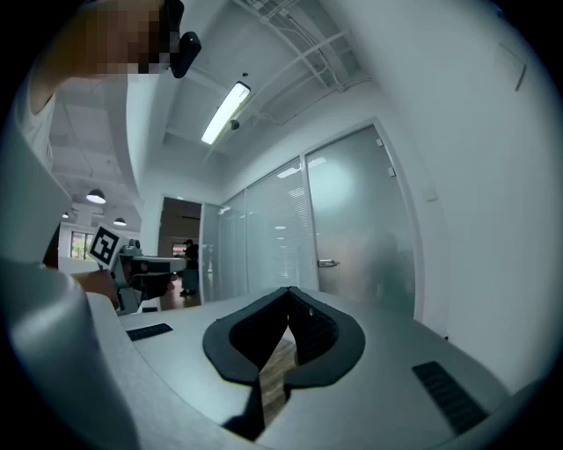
Behind the point at (408, 215), at a greater camera distance, sits the handle near (329, 263), by 16 inches.
Behind the point at (280, 184), at a greater camera distance, sits the point at (262, 146), by 16 inches.
Looking at the point at (366, 163) and the point at (402, 170), what sits nearer the lens is the point at (402, 170).
The camera is separated from the point at (339, 217) by 48 inches.
The camera is separated from the point at (339, 293) by 44 inches.
The handle near (329, 263) and the point at (339, 217) are 18 inches apart.
